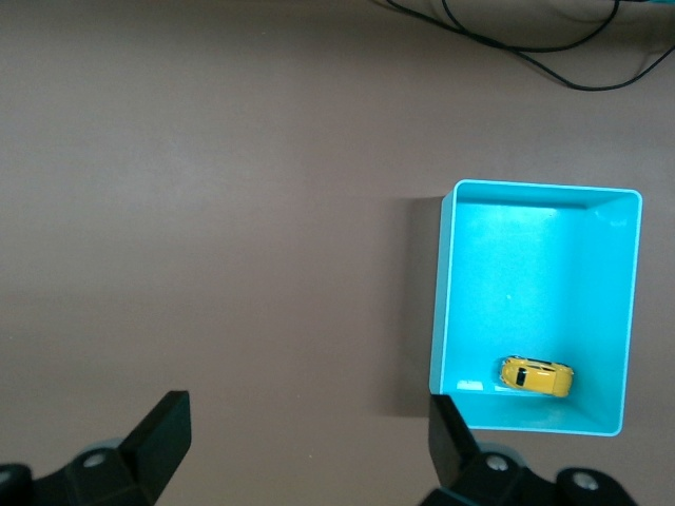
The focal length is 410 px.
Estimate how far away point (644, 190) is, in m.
0.617
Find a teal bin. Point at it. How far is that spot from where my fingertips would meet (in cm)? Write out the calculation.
Where the fingertips would meet: pixel (313, 403), depth ≈ 16.4 cm
Teal bin: pixel (538, 258), depth ≈ 62.0 cm
Forward = object depth - fingertip depth = 62.0 - 16.4 = 45.6 cm
Right of the fingertips ≈ 31.4 cm
Down from the fingertips ≈ -5.3 cm
Straight-line distance = sqrt(forward^2 + right^2 + down^2) = sqrt(45.6^2 + 31.4^2 + (-5.3)^2) = 55.6 cm
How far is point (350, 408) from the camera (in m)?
0.628
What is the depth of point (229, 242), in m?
0.619
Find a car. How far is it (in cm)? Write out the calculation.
Location: (533, 374)
Edge pixels: (500, 368), (571, 382)
Size in the image = sqrt((571 - 500)^2 + (382 - 368)^2) = 72 px
Physical size ≈ 10.4 cm
Distance from the camera = focal length * physical size / size in the image = 410 * 10.4 / 72 = 59.2 cm
